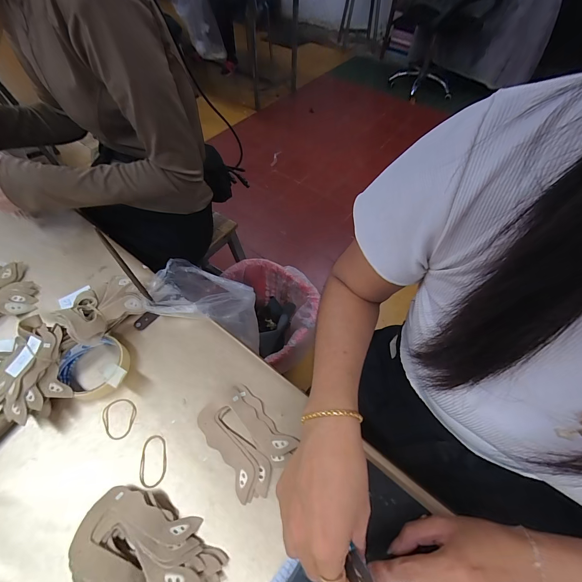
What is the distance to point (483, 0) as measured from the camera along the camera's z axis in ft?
6.381

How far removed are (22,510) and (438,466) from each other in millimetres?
485

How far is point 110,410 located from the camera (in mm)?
392

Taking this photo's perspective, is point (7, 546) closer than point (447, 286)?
No

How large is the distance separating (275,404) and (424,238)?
291mm

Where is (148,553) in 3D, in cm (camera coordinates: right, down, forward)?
(-13.9, 25.7, 29.3)

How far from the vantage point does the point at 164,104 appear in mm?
443

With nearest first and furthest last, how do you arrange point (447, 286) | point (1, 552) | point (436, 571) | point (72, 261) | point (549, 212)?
1. point (549, 212)
2. point (447, 286)
3. point (436, 571)
4. point (1, 552)
5. point (72, 261)

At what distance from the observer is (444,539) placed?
274 mm

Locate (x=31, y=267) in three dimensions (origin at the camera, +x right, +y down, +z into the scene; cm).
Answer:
(-45.2, -4.1, 52.1)

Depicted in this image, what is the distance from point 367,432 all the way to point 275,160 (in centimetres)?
181.5

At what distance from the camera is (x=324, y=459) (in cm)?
24.4

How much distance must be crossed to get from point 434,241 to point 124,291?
42.0cm

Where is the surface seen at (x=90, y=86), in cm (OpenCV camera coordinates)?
(-30.0, -30.6, 44.7)

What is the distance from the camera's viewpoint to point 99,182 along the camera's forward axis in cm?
50.5

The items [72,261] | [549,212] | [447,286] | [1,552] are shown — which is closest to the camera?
[549,212]

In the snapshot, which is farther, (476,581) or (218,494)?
(218,494)

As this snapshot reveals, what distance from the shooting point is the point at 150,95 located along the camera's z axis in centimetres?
42.6

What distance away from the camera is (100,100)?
0.470 m

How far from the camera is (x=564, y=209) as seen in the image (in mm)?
153

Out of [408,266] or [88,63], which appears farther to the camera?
[88,63]

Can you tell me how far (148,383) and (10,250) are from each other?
0.399m

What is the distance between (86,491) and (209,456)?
0.463 feet
